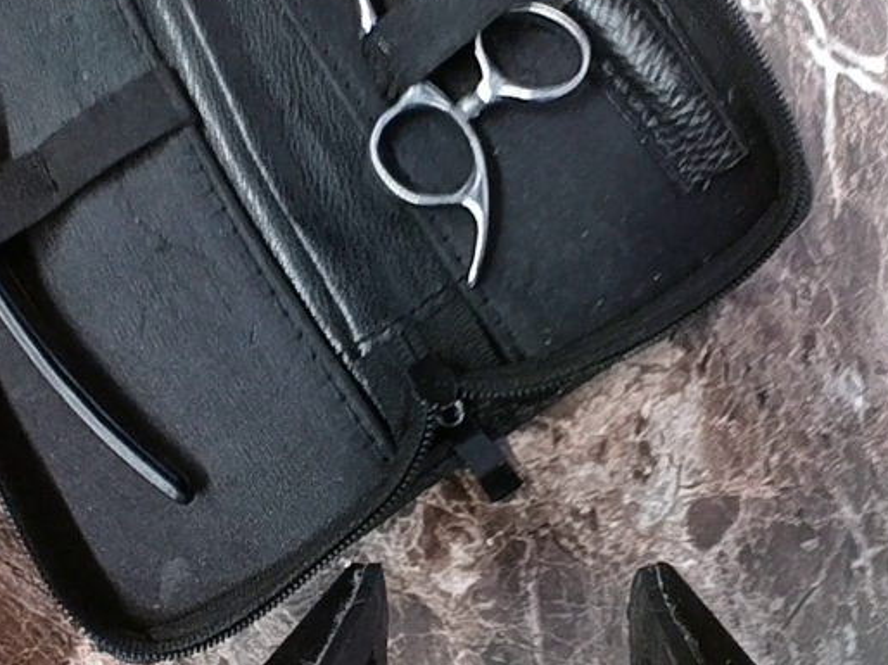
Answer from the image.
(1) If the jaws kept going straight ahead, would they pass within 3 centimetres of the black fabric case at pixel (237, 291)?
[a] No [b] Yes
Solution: [a] No
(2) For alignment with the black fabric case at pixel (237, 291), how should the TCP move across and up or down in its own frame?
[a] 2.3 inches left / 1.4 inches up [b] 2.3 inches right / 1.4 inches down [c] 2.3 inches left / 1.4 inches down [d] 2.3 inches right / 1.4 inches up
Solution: [a] 2.3 inches left / 1.4 inches up
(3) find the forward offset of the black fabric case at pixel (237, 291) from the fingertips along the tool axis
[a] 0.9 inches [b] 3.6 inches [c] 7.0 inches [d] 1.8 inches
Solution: [d] 1.8 inches
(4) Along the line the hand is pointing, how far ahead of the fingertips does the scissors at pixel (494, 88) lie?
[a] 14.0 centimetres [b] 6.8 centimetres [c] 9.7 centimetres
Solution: [b] 6.8 centimetres
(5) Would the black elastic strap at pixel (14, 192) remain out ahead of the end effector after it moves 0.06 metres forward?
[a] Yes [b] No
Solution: [b] No
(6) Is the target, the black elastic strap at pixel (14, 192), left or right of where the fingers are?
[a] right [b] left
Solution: [b] left
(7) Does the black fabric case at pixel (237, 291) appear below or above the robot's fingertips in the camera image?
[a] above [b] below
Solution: [a] above
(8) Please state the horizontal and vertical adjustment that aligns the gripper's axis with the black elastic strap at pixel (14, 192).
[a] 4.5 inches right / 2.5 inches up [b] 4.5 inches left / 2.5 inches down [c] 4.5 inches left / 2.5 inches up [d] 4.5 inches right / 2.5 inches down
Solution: [c] 4.5 inches left / 2.5 inches up
